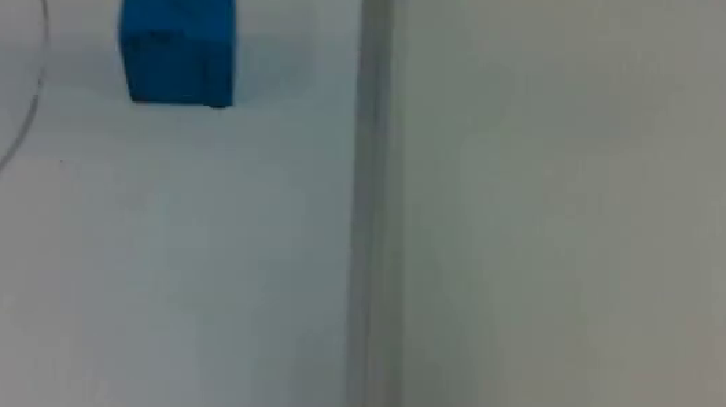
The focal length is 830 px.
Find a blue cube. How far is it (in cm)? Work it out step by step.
Pixel: (177, 34)
Edge pixels: (119, 27), (236, 34)
Apparent size = sqrt((236 - 119)^2 + (34 - 27)^2) = 117 px
Real size ≈ 5.0 cm
Depth = focal length * real size / apparent size = 830 * 5.0 / 117 = 35.5 cm
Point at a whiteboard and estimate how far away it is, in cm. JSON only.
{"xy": [137, 302], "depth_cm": 36.5}
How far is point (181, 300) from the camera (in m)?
0.37
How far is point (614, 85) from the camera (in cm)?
44.4
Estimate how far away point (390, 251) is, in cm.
38.9
